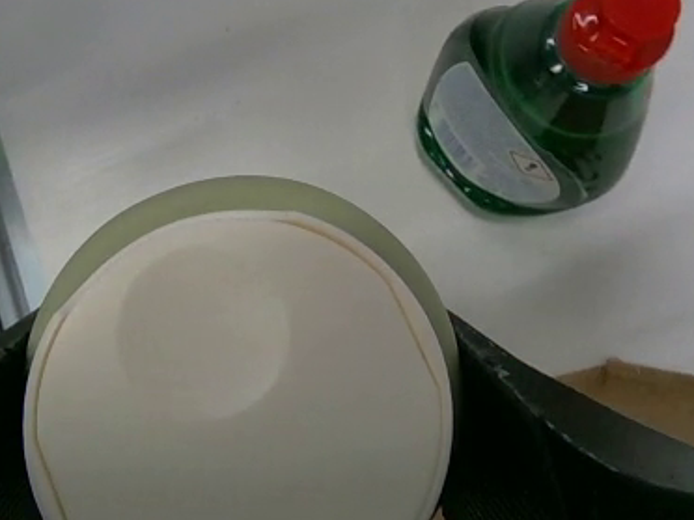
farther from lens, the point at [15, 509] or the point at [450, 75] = The point at [450, 75]
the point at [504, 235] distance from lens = 40.2 cm
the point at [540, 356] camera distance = 39.6 cm
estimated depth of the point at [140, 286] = 9.6 cm
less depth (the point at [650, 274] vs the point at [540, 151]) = The point at [540, 151]
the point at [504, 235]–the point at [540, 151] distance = 12.9 cm
